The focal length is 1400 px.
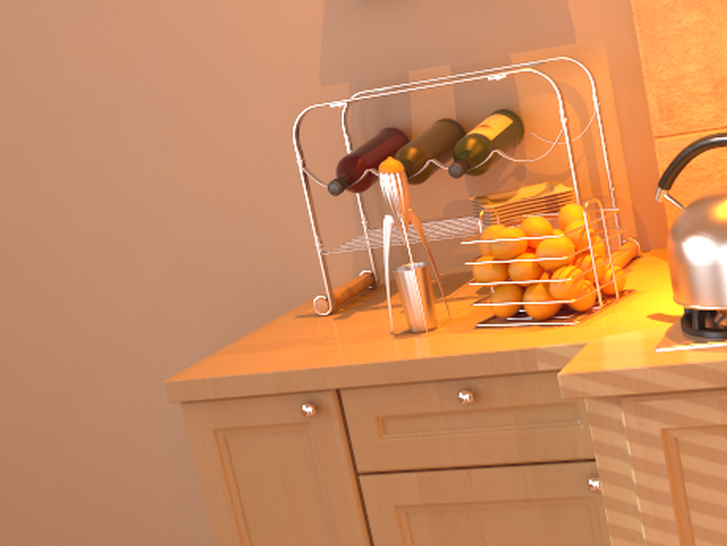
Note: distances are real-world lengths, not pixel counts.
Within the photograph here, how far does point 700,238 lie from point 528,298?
388mm

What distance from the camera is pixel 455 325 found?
2.28 meters

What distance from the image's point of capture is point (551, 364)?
6.65 ft

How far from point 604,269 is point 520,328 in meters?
0.16

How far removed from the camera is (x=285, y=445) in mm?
2294

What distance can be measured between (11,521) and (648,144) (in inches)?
70.8

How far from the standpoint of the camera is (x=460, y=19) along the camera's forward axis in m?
2.61

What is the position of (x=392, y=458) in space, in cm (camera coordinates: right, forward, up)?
(5, 220, -29)

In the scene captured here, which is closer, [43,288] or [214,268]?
[214,268]

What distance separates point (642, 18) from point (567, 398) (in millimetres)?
771

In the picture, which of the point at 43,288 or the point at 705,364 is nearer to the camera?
the point at 705,364

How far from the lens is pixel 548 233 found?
2.19 metres

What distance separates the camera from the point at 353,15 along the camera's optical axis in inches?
106

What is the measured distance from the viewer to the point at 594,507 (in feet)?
6.82

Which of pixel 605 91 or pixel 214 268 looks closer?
pixel 605 91

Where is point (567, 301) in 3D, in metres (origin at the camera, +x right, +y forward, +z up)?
(0.31, 2.11, -0.04)

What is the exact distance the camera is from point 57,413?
10.7ft

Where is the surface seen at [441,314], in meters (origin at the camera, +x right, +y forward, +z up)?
(0.13, 2.39, -0.07)

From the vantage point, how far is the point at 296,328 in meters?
2.53

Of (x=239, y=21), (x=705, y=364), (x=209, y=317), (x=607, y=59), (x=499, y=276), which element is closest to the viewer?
(x=705, y=364)

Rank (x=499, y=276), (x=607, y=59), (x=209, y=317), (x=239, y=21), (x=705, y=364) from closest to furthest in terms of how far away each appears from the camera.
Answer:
(x=705, y=364)
(x=499, y=276)
(x=607, y=59)
(x=239, y=21)
(x=209, y=317)

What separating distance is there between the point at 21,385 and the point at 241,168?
80cm

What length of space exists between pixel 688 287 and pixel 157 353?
151 cm
